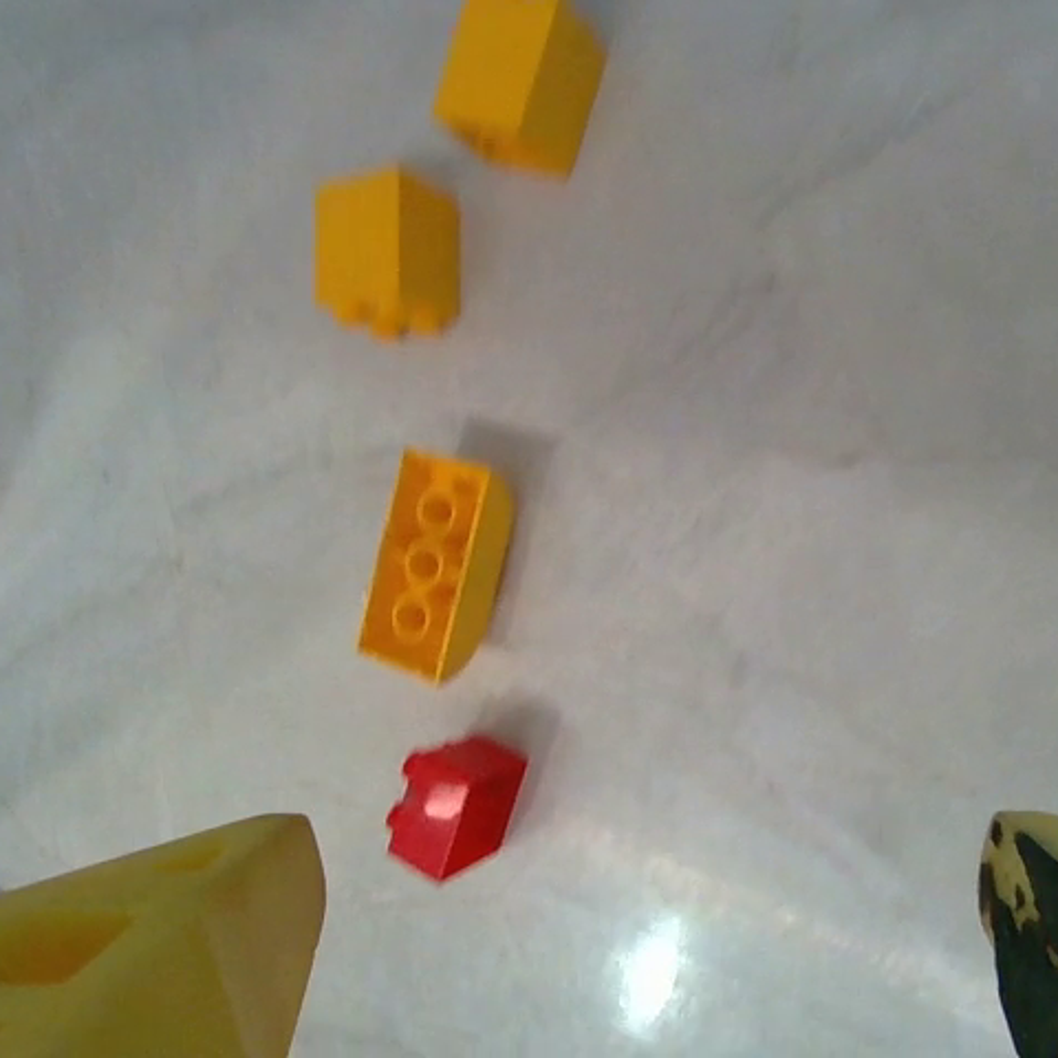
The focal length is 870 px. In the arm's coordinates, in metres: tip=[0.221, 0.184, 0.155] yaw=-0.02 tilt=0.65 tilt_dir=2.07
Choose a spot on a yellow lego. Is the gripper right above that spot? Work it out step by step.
Yellow lego: pixel (525, 60)
Spot straight below the gripper: (844, 714)
Error right in the image ≈ -0.074 m
Error up in the image ≈ 0.179 m
Image right, in the arm's axes = (cos(yaw), sin(yaw)) = (cos(-0.02), sin(-0.02)) = (1.000, -0.020)
Image up, in the arm's axes = (-sin(yaw), cos(yaw)) = (0.020, 1.000)
Move = error right × image right + error up × image up = -0.074 × (1.000, -0.020) + 0.179 × (0.020, 1.000) = (-0.070, 0.180) m
Target = tip + move = (0.221, 0.184) + (-0.070, 0.180) = (0.151, 0.364) m
Distance to move = √((-0.070)² + 0.180²) = 0.193 m
Lined up (within 0.02 m)? 0.193 ≥ 0.02, so no
